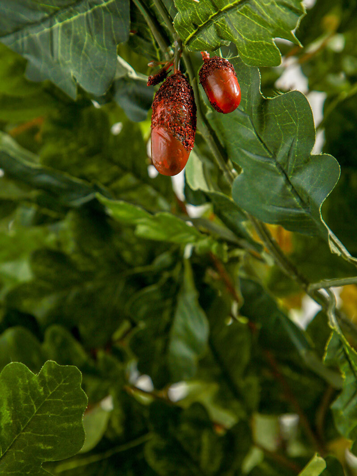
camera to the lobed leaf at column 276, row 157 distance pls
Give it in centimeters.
About 21.4 cm.
